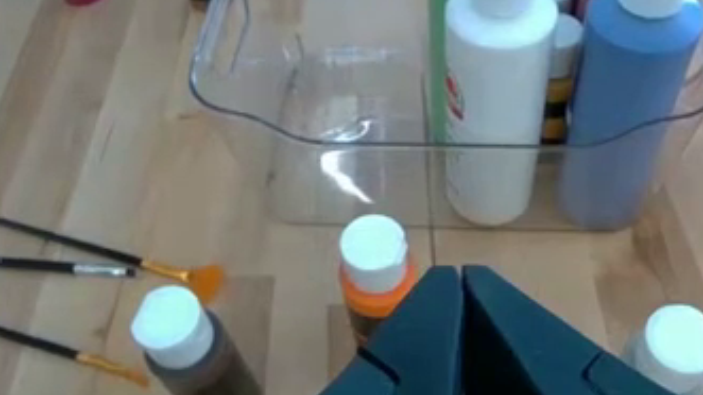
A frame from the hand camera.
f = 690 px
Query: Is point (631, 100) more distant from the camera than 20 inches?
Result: Nope.
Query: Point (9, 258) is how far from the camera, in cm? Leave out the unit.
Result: 42
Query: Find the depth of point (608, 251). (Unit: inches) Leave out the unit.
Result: 15
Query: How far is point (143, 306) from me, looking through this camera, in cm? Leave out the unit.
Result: 27
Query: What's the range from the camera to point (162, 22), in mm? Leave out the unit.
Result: 535
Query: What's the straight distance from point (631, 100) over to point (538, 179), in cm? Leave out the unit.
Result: 7
